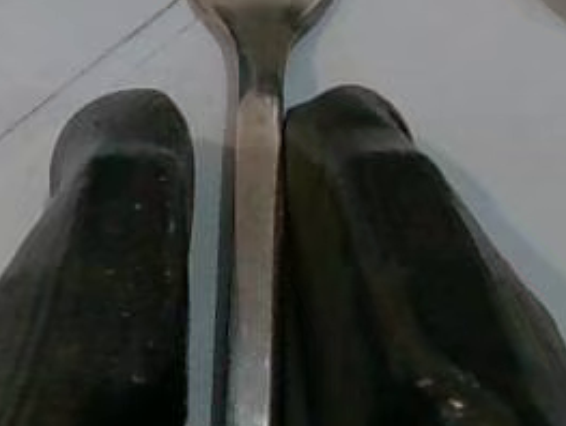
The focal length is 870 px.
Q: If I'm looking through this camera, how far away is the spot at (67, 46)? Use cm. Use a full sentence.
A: From where the picture was taken, the spot at (67, 46) is about 11.0 centimeters away.
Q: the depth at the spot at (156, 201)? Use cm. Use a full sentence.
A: In camera coordinates, the spot at (156, 201) has a depth of 7.5 centimeters.
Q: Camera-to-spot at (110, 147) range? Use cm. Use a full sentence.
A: The estimated depth of the spot at (110, 147) from the camera is 9.0 centimeters.
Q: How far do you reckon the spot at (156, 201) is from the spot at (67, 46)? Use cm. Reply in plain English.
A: Straight-line distance, the spot at (156, 201) to the spot at (67, 46): 4.4 centimeters.
